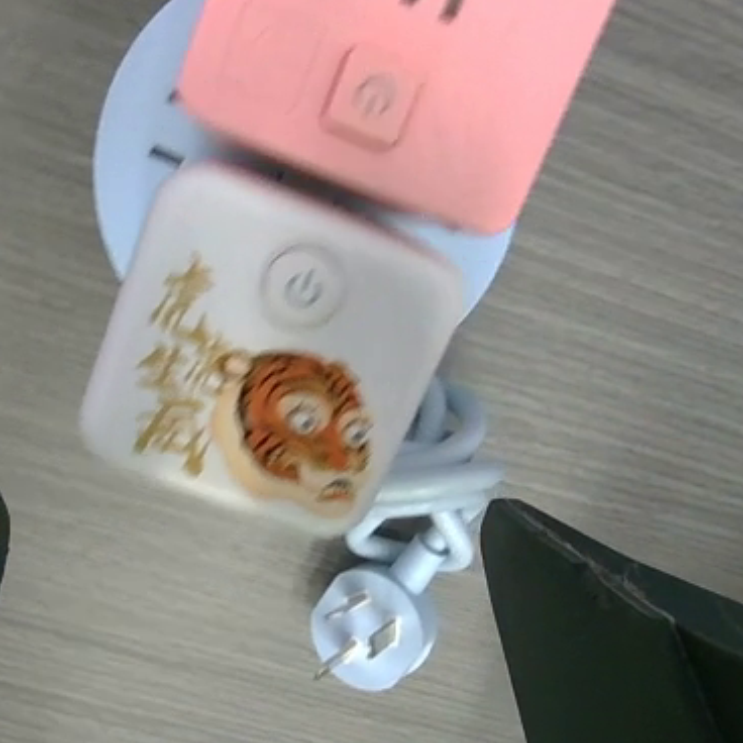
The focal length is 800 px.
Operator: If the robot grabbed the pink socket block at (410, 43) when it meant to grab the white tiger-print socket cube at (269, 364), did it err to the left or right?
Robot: Right
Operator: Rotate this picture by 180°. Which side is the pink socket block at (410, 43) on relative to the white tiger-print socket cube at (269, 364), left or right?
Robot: Left
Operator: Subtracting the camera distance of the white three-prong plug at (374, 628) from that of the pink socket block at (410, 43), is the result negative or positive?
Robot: Negative
